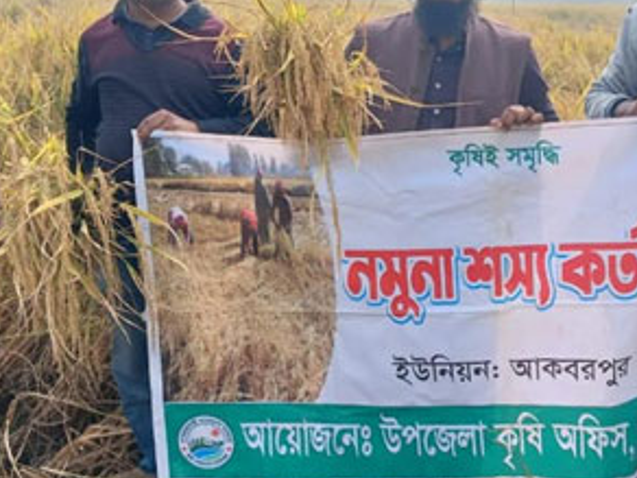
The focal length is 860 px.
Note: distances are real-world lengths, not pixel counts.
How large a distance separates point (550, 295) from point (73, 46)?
4.98 meters

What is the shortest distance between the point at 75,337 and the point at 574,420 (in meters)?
1.39

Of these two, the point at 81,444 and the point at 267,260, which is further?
the point at 81,444

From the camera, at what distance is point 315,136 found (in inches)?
88.8

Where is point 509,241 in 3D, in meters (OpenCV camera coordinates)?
(0.50, 0.01, 2.22)

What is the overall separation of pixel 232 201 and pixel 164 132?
26 cm

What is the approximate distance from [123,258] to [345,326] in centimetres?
65

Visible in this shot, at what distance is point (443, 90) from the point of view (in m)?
2.40

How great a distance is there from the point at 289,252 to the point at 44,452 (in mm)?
1370

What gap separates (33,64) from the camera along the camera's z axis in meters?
6.37

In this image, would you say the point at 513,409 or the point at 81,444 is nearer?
the point at 513,409

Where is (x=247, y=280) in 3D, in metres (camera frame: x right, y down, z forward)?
(-0.18, 0.11, 2.38)

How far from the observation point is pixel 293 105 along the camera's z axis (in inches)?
86.9

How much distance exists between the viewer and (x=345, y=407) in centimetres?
236

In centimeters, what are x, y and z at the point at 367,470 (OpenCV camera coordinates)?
(14, 64, 237)

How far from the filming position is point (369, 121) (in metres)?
2.38

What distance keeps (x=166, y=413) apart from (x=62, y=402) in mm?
827

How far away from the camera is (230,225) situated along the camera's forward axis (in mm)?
2356

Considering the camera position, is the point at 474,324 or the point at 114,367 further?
the point at 114,367

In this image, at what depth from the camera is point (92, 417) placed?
3196mm

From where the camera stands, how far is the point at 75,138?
8.86ft
